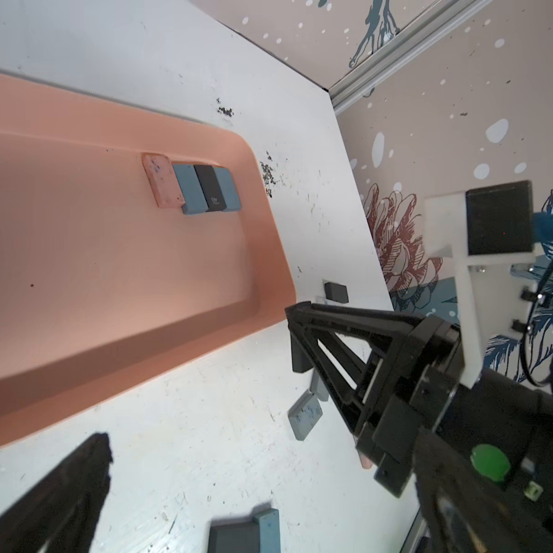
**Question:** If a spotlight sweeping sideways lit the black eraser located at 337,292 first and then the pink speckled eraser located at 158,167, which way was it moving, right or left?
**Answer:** left

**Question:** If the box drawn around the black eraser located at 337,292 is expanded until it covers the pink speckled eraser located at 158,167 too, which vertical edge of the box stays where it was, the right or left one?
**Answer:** right

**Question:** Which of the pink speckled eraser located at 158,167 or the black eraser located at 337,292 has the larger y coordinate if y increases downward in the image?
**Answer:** the black eraser

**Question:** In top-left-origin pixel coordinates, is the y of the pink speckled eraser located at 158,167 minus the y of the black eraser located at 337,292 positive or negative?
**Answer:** negative

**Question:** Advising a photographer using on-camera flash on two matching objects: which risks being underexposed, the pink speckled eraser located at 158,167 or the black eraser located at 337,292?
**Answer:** the black eraser

